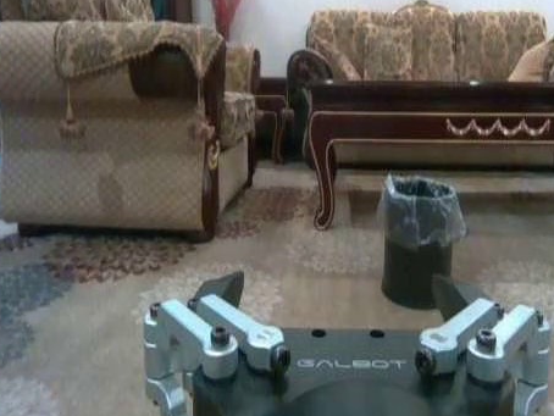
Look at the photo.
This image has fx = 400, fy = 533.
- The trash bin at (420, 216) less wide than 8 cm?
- No.
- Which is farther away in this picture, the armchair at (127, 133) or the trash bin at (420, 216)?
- The armchair.
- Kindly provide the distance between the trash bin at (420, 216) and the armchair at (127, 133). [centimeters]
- 117.6 cm.
